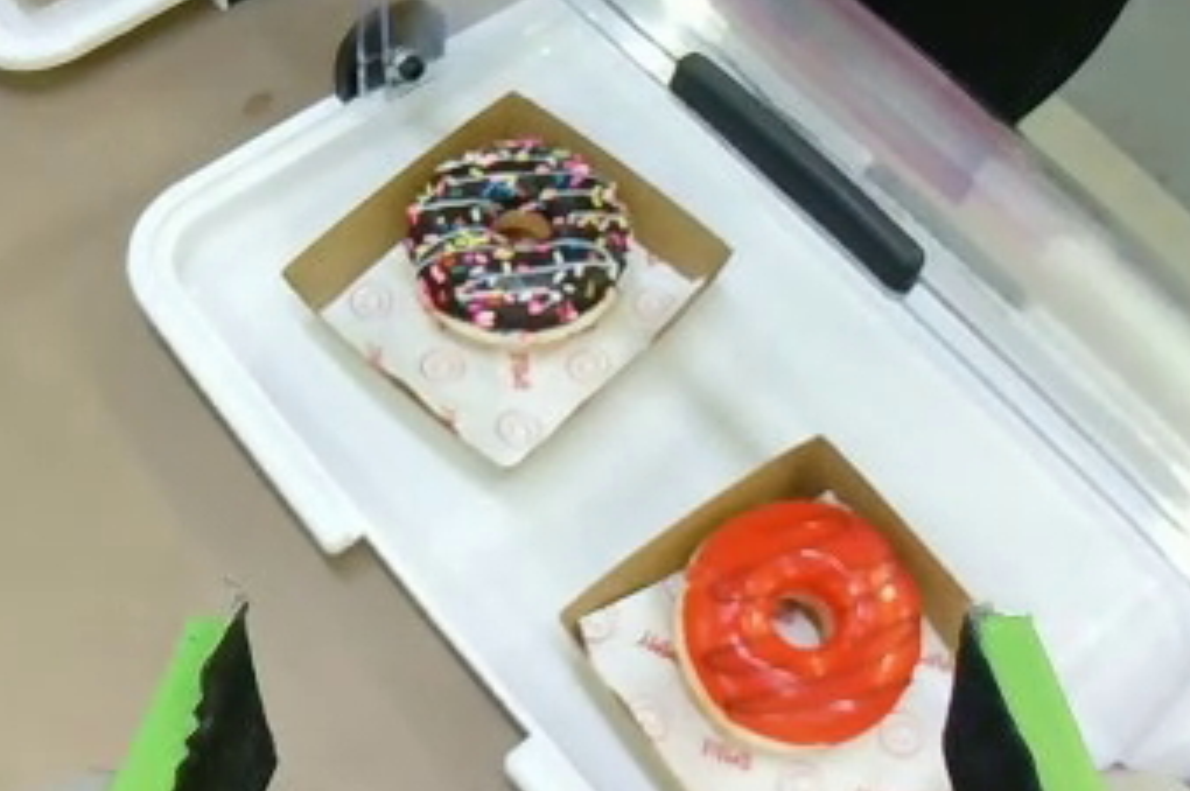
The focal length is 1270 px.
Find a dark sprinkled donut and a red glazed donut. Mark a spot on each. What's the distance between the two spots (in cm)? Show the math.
Dark sprinkled donut: pixel (519, 232), depth ~ 52.0 cm
Red glazed donut: pixel (799, 554), depth ~ 45.1 cm
Offset in the image plane ~ 15.9 cm
Depth offset = 52.0 - 45.1 = 6.9 cm
Straight-line distance = sqrt(offset in the image plane**2 + depth offset**2) = sqrt(15.9**2 + 6.9**2) = 17.3 cm
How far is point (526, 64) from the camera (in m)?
0.615
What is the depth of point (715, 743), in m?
0.437
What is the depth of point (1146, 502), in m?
0.310
